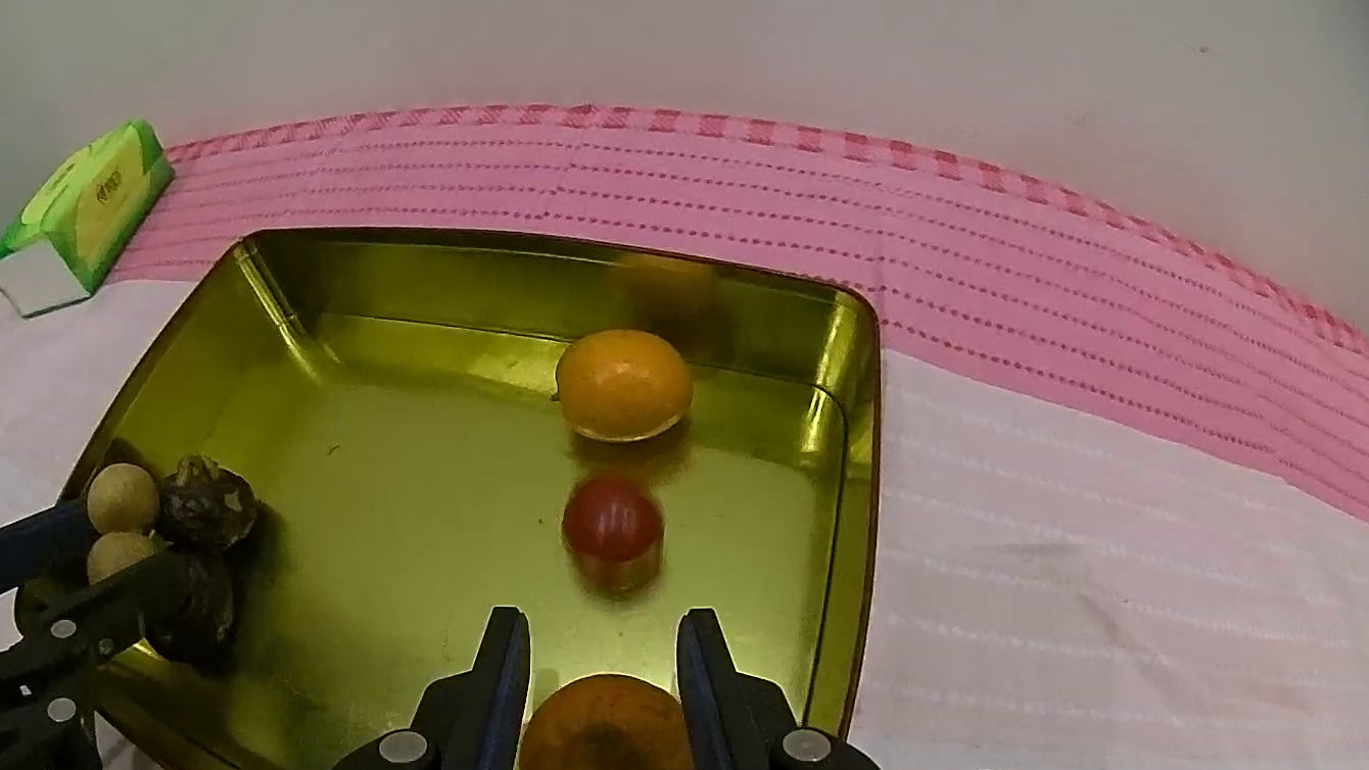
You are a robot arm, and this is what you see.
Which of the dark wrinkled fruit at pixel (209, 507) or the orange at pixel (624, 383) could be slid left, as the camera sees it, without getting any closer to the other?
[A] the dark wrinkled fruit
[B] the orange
A
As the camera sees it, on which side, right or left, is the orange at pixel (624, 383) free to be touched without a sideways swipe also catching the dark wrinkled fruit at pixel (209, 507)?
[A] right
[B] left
A
